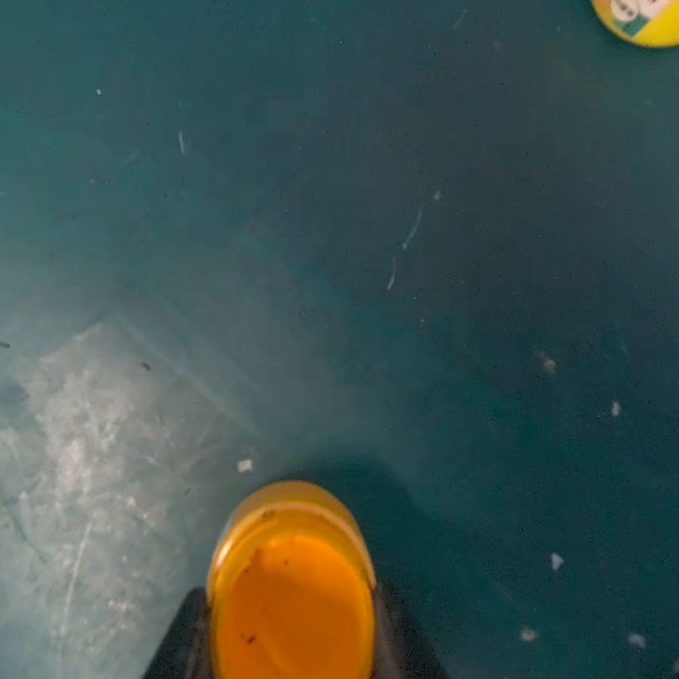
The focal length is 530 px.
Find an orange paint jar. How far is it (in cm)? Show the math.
Position in the image: (292, 567)
Endpoints: (212, 612), (373, 612)
Span in pixels = 373 - 212 = 161 px
Real span ~ 2.6 cm
Depth = focal length * real span / span in pixels = 530 * 2.6 / 161 = 8.6 cm
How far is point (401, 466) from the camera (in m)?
0.12
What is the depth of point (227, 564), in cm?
8.9
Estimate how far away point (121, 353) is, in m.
0.12
